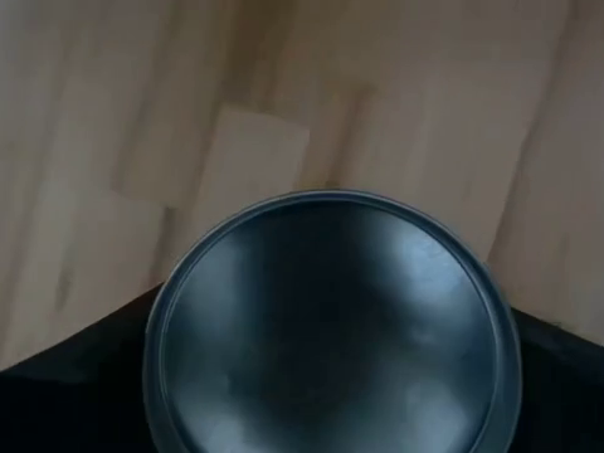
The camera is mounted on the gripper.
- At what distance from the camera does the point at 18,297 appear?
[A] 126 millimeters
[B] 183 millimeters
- B
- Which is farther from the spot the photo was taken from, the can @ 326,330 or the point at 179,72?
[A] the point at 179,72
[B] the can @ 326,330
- A
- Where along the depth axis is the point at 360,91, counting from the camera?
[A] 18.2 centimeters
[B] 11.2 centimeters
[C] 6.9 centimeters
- A
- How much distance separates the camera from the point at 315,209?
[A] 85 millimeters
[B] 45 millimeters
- A
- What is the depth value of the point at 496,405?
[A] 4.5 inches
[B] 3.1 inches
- B
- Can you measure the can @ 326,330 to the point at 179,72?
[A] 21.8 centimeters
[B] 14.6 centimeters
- B
